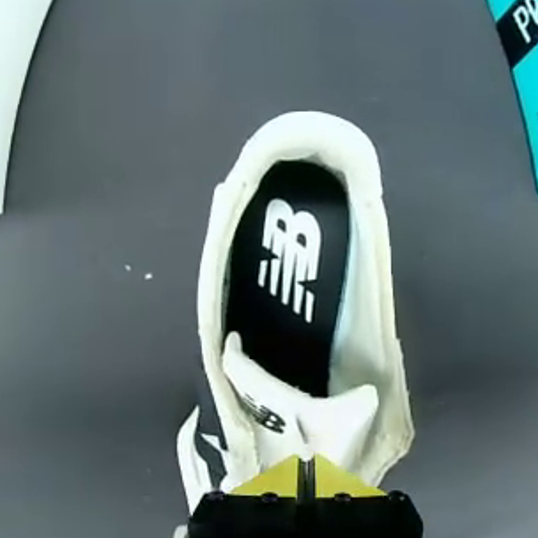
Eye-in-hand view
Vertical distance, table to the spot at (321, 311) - 38 millimeters.
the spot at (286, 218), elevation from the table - 43 millimeters.
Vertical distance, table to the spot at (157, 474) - 0 millimeters.
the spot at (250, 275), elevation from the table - 36 millimeters.
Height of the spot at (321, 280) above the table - 40 millimeters.
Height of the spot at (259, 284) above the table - 36 millimeters.
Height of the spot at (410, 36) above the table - 0 millimeters.
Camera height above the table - 227 millimeters.
